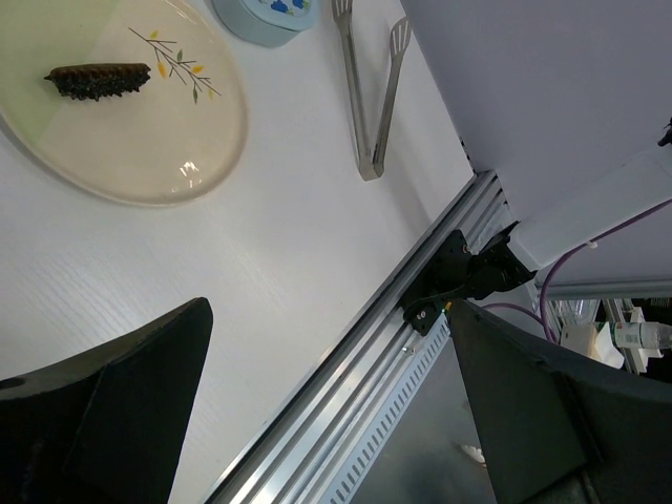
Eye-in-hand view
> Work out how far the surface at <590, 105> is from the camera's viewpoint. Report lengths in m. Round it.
Approximately 0.66 m.
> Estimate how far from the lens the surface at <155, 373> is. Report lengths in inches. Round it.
Approximately 4 in.
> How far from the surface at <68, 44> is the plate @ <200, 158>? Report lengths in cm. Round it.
Approximately 13 cm.
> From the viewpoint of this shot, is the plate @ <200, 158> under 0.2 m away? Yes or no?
No.
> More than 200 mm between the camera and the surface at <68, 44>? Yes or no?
Yes.
